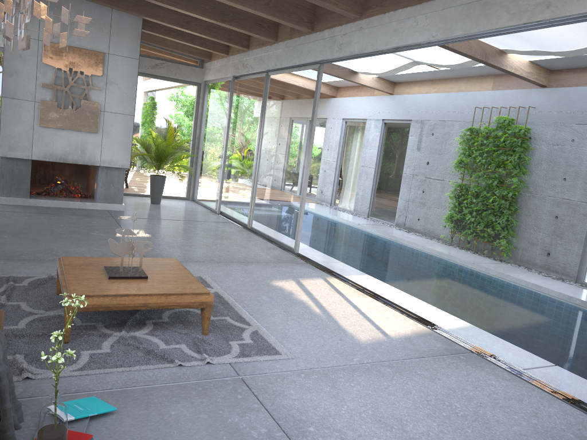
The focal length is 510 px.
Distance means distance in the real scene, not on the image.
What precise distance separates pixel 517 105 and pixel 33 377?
8.77 metres

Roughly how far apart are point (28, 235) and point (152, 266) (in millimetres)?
2944

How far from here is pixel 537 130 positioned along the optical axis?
8705mm

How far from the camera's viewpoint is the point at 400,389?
3471 mm

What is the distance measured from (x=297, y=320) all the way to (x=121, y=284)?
5.22 feet

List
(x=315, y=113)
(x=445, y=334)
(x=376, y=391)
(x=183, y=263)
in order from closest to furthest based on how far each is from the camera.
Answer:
(x=376, y=391) < (x=445, y=334) < (x=183, y=263) < (x=315, y=113)

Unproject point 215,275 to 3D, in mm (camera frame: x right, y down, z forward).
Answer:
(-872, 628, 5709)

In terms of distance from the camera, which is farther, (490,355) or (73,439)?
(490,355)

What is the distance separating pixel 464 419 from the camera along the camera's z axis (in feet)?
10.4

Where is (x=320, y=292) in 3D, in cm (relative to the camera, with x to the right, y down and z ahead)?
(29, 80, 560)

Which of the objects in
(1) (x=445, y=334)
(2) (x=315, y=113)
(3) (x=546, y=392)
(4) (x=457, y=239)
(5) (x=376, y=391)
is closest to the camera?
(5) (x=376, y=391)

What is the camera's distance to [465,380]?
149 inches

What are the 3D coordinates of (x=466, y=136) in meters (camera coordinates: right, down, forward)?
(3.38, -1.64, 9.91)

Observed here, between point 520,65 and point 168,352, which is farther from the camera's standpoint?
point 520,65

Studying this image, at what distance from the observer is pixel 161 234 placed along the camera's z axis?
25.0 ft

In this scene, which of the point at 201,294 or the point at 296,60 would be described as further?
the point at 296,60

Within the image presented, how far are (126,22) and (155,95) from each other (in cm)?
259

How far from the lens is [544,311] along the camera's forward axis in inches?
247

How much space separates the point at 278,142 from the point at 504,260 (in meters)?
4.60

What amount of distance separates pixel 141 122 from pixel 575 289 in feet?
29.1

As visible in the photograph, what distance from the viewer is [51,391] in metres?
2.87

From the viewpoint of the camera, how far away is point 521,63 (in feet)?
27.2

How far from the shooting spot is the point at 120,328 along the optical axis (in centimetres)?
386
